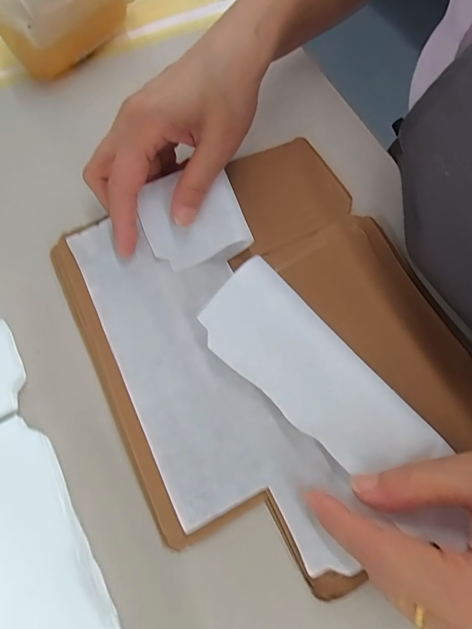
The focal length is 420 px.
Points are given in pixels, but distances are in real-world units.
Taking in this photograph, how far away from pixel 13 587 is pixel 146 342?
0.407 ft

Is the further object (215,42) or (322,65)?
(322,65)

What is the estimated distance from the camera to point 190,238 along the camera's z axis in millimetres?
263

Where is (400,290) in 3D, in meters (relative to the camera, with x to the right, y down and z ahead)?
(0.106, -0.017, 0.267)

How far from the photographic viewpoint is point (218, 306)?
230 millimetres

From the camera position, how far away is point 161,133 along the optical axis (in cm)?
21.9

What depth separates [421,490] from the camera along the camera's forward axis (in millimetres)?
191

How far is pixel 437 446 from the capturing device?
0.205 meters

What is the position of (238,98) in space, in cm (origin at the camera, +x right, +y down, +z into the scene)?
(0.2, -12.2, 21.9)

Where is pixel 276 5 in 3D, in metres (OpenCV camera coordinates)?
(0.025, -0.190, 0.232)

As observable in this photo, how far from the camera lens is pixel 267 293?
0.759 ft

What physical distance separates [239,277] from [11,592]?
0.179 metres

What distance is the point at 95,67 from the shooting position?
0.331m

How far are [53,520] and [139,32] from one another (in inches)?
14.75

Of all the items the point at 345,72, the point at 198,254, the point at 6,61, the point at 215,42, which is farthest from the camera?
the point at 345,72

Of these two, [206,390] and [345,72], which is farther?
[345,72]

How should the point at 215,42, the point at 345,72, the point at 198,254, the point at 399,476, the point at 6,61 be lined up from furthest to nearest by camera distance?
the point at 345,72
the point at 6,61
the point at 198,254
the point at 215,42
the point at 399,476

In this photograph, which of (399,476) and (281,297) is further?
(281,297)

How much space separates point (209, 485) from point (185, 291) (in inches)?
4.29

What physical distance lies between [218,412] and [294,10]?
0.248m

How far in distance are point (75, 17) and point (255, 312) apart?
26.9 cm

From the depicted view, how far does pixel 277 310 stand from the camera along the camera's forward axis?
230 mm

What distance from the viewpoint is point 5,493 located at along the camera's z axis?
0.221m
